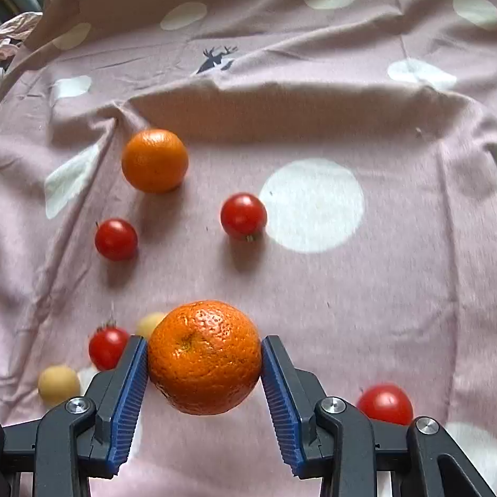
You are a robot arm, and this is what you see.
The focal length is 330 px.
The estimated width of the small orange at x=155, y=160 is 2 in.
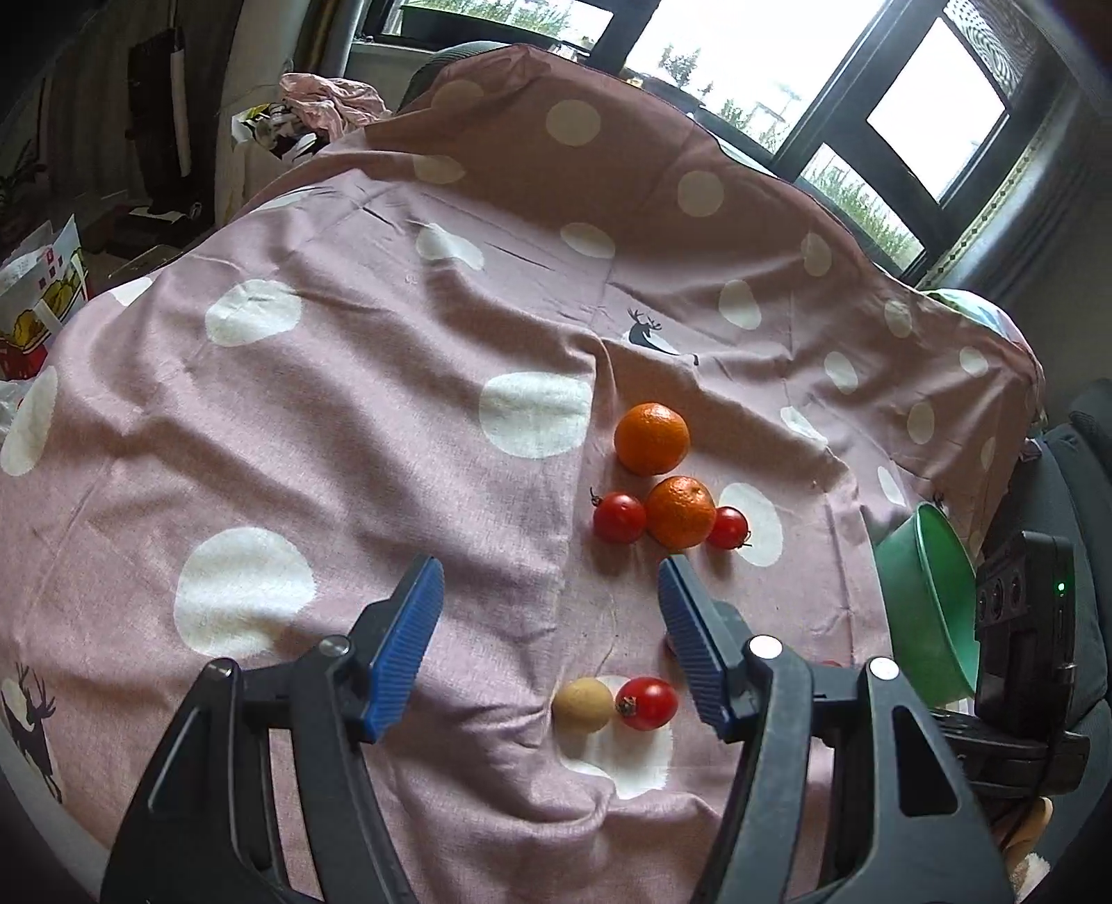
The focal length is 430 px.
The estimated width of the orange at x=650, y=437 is 2 in.
